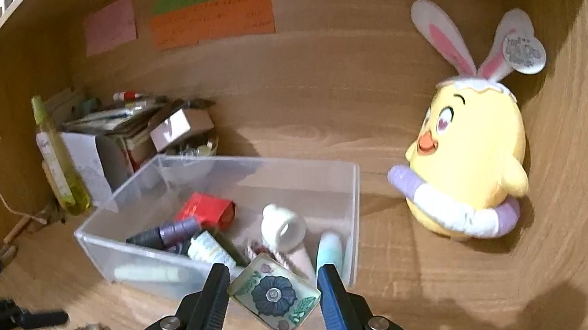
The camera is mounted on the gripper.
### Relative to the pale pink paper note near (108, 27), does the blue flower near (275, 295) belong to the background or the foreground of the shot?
the foreground

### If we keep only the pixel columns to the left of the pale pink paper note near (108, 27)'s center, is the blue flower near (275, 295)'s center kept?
no

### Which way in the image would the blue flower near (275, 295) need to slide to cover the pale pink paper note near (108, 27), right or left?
left

